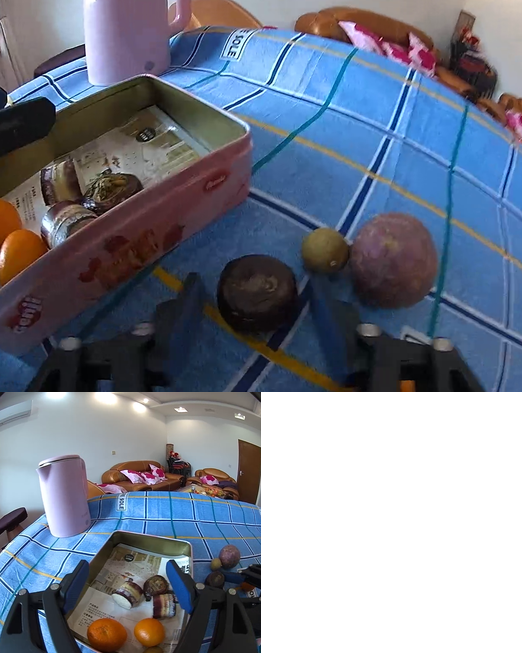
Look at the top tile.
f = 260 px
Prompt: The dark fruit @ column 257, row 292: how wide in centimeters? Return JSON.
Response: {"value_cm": 3.6}

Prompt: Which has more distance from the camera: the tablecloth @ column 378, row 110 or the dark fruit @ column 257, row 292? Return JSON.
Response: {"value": "tablecloth"}

